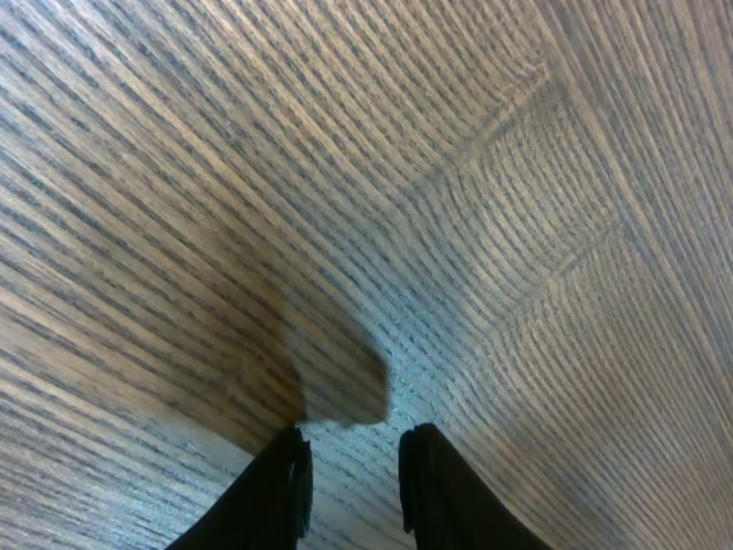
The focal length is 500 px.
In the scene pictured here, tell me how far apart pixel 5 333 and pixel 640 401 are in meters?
0.14

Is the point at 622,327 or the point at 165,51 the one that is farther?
the point at 622,327

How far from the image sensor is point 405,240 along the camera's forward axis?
0.295 feet

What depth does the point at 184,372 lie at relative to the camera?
8.3 centimetres

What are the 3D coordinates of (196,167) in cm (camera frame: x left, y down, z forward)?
(2.5, -1.6, 7.2)

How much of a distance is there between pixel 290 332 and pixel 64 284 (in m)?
0.04

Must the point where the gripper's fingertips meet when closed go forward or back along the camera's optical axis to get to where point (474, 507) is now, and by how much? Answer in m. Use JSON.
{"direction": "back", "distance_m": 0.032}

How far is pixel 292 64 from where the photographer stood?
7.2 cm

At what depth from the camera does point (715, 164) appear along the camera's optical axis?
112mm

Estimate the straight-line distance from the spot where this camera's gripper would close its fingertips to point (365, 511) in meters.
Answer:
0.03

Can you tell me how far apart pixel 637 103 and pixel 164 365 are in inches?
3.99

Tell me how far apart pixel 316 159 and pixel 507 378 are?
67 millimetres

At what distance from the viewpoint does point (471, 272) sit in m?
0.10

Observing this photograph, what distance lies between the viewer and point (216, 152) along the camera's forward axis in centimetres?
7.3

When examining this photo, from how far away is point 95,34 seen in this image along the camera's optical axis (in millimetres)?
62

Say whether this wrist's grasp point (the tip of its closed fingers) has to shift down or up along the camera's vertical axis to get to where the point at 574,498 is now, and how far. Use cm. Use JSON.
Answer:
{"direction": "down", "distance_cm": 3.0}

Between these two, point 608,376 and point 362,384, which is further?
point 608,376

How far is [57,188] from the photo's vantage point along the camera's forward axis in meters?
0.07

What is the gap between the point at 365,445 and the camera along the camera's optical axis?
0.10m

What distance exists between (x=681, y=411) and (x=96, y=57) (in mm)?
167

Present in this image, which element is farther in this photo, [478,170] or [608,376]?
[608,376]

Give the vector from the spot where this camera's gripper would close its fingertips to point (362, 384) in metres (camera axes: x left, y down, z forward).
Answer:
(-0.001, -0.012, 0.003)

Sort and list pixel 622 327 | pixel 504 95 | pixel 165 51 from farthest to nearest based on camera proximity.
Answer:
1. pixel 622 327
2. pixel 504 95
3. pixel 165 51

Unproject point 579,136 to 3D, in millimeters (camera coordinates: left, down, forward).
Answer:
(-41, -27, 96)

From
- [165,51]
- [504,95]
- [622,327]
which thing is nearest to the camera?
[165,51]

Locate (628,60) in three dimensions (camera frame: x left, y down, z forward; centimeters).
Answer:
(-4.9, -4.1, 9.3)

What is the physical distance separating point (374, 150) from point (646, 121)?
60 mm
